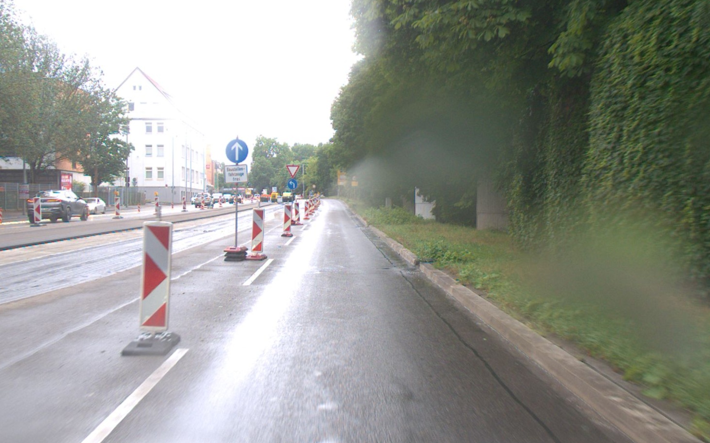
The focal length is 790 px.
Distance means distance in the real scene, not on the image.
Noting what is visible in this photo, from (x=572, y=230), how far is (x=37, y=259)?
42.4ft

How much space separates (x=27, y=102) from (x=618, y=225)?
141 feet

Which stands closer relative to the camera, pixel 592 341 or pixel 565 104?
pixel 592 341

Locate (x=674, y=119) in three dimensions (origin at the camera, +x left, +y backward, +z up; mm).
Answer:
(-4211, -10356, 1281)

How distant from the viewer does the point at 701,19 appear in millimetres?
9406

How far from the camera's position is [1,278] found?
15.0 metres

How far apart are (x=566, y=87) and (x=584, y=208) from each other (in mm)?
2508

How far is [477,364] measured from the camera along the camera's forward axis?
24.6ft

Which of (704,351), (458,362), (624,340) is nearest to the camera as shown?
(704,351)

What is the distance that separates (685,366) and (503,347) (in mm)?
2709

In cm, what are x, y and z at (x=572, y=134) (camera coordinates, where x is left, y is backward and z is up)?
(-439, -1587, 167)

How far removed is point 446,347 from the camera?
8468 millimetres

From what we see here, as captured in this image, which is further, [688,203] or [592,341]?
[688,203]

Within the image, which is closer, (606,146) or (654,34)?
(654,34)

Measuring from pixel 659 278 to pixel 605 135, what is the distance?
2351 millimetres

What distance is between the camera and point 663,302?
1026 centimetres

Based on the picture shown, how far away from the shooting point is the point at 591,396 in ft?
20.6

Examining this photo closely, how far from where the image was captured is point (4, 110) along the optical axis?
155 ft

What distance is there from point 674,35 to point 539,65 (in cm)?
566

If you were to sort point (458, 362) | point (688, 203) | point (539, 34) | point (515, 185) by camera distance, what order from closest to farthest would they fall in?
1. point (458, 362)
2. point (688, 203)
3. point (539, 34)
4. point (515, 185)

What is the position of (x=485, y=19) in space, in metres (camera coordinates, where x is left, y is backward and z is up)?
(-2.35, -14.08, 3.47)

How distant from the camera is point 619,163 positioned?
1141 cm

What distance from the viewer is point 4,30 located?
45440 millimetres
